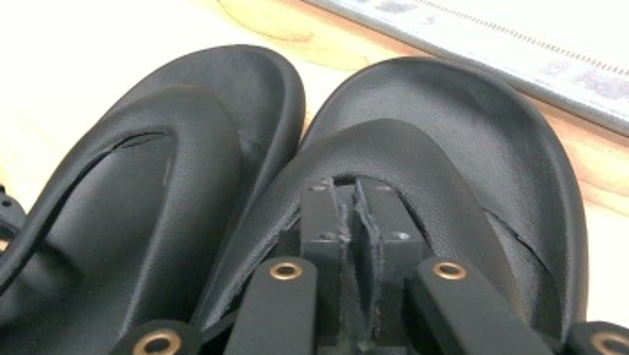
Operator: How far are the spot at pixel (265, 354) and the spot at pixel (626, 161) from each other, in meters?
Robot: 0.171
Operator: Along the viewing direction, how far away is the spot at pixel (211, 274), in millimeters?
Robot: 123
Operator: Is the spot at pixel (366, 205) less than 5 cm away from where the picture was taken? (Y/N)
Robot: N
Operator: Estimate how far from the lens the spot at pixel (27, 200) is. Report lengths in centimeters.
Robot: 21.1
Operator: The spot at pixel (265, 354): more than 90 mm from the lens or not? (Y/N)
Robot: N
